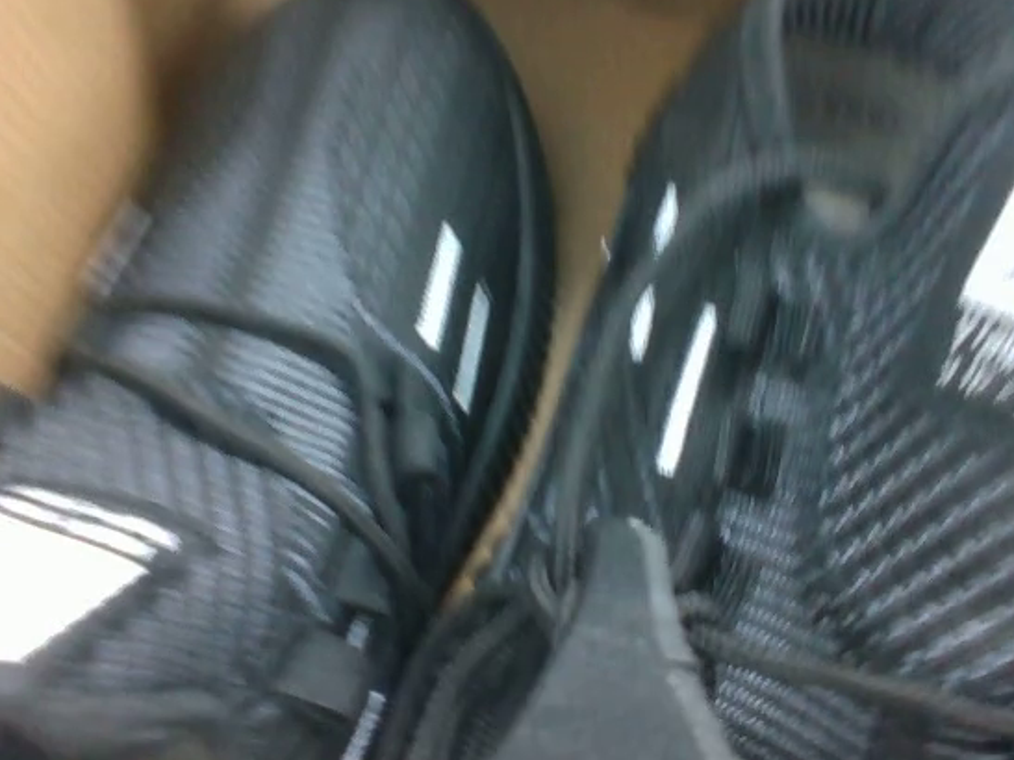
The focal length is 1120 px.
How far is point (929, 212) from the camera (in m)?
0.151
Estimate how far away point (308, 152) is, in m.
0.220
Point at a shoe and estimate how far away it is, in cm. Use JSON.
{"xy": [243, 494], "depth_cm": 17.9}
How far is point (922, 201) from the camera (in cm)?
15.2
